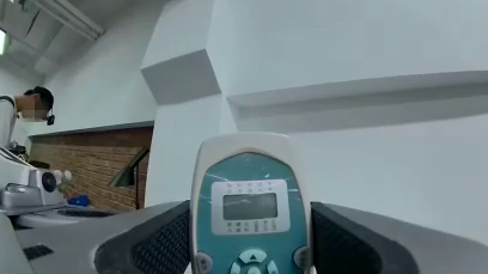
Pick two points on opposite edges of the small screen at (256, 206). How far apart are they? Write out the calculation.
Real span ≈ 2.4 cm
Edges: (223, 208), (276, 205)
Apparent span = sqrt((276 - 223)^2 + (208 - 205)^2) = 53 px
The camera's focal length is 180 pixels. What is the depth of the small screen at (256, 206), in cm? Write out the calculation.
Distance = focal length * real span / apparent span = 180 * 2.4 / 53 = 8.2 cm
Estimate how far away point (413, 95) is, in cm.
67.8
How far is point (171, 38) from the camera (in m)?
0.811
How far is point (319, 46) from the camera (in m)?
0.739
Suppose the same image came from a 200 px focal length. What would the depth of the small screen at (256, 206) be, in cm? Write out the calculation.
Distance = focal length * real span / apparent span = 200 * 2.4 / 53 = 9.1 cm
